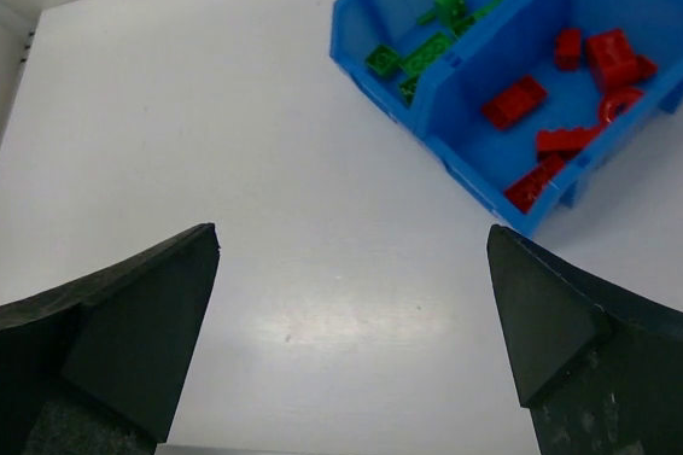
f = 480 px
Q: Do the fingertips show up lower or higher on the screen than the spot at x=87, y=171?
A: lower
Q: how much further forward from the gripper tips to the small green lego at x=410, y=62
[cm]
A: approximately 38.3 centimeters
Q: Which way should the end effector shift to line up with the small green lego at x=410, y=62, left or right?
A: right
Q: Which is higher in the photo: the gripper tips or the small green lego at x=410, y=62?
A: the small green lego at x=410, y=62
